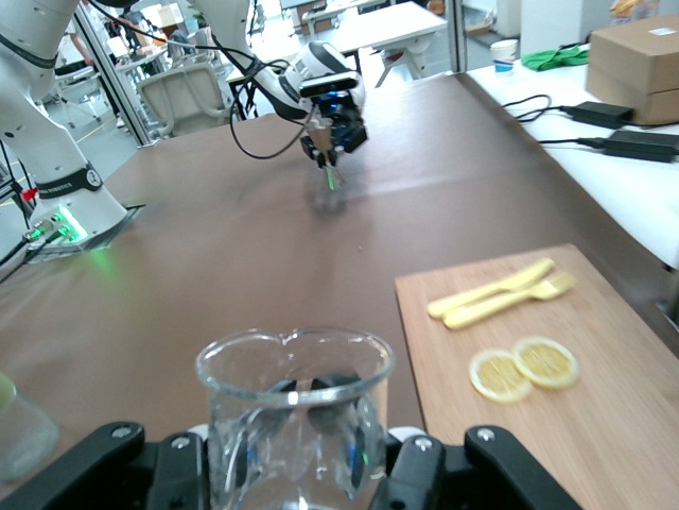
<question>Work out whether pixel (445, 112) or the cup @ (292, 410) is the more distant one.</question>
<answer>Pixel (445, 112)</answer>
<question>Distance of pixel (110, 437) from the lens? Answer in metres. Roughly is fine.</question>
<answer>About 0.10 metres</answer>
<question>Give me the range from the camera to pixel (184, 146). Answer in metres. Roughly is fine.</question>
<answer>About 1.41 metres</answer>
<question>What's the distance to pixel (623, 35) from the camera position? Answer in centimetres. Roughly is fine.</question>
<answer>About 86 centimetres</answer>
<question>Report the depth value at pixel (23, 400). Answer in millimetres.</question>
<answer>About 461 millimetres</answer>
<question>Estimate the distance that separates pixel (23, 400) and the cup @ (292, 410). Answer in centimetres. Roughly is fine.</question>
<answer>About 50 centimetres</answer>
